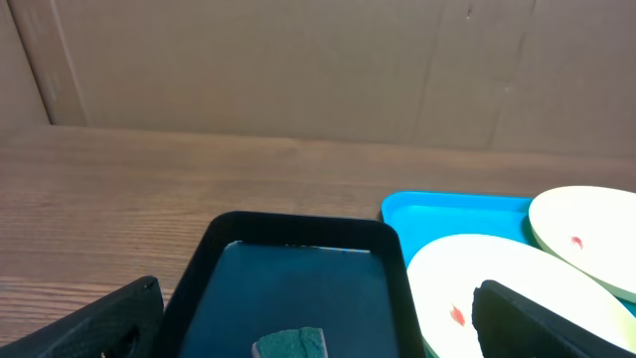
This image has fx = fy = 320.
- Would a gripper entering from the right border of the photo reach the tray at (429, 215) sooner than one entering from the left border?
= yes
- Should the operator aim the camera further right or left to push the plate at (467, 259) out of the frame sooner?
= left
